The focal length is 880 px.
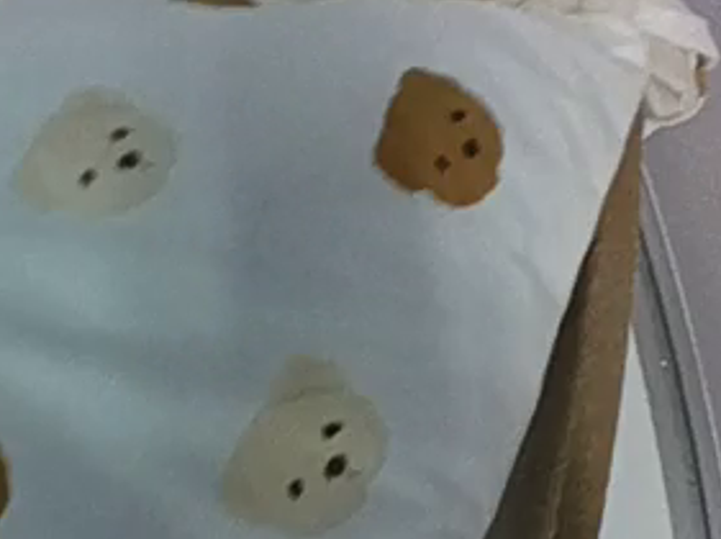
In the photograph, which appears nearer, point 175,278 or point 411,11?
point 175,278

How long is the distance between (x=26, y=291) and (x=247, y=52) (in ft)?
0.248

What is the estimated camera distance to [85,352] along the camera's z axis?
17.2 centimetres

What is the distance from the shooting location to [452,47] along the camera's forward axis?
8.27 inches

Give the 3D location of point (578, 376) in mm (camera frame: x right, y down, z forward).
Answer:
(50, 23, 195)

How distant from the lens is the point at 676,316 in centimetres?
41.1

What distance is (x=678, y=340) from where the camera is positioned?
407 millimetres

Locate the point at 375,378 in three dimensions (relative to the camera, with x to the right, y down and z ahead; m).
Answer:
(0.003, 0.022, 0.180)

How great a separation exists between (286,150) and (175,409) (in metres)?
0.063

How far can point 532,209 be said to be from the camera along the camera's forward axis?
201 millimetres

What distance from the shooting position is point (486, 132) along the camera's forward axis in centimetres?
20.4

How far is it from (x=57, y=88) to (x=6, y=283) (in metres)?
0.050

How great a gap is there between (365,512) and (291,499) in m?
0.015

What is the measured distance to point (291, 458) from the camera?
172 millimetres

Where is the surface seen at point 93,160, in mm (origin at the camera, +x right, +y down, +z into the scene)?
(-58, -25, 187)

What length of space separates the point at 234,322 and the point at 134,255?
0.084 feet

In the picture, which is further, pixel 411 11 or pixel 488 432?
pixel 411 11

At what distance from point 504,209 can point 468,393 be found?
0.044 metres

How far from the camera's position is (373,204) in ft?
0.633

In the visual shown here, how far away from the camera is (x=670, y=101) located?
0.836ft
